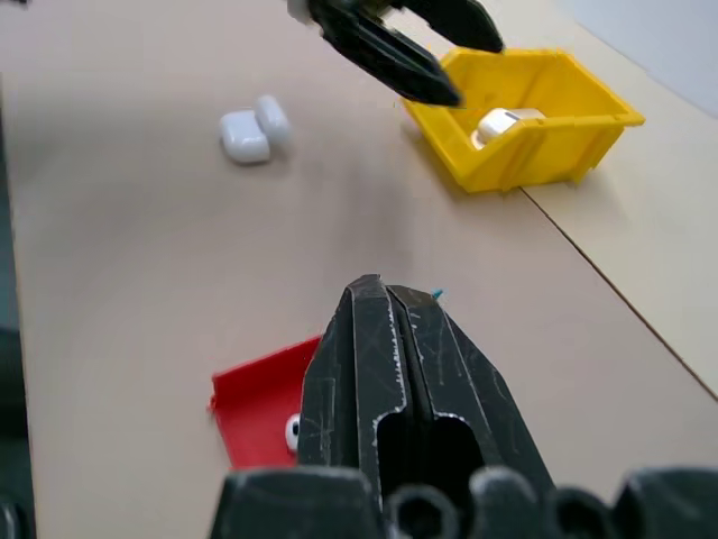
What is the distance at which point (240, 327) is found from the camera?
0.26 meters

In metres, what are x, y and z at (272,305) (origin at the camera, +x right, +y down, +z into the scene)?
(-0.051, 0.024, 0.278)

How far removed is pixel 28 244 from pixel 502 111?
1.233ft

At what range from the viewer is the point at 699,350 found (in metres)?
0.32

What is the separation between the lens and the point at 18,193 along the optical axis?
0.30 m

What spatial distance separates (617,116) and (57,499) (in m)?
0.46

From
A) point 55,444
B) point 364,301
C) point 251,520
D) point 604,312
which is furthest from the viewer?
point 604,312

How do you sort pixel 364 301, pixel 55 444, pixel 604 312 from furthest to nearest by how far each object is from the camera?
pixel 604 312 > pixel 55 444 > pixel 364 301

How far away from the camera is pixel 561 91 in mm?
416

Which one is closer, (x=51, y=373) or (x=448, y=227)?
(x=51, y=373)

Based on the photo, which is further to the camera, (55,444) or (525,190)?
(525,190)

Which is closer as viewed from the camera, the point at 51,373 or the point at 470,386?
the point at 470,386

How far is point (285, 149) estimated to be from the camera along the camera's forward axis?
37.5 cm

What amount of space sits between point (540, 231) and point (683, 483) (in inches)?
13.93

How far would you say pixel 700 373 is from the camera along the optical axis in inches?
12.12

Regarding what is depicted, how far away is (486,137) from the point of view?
386 mm

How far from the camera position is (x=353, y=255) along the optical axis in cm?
31.4

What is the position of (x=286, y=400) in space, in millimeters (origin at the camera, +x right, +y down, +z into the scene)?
(-35, 70, 233)

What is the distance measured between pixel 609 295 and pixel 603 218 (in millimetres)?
93

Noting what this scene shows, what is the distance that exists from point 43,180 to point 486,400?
0.35 m

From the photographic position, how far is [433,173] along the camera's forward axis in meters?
0.39

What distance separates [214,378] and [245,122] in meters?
0.22

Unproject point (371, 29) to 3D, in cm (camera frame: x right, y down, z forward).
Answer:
(1.0, -12.6, 23.2)
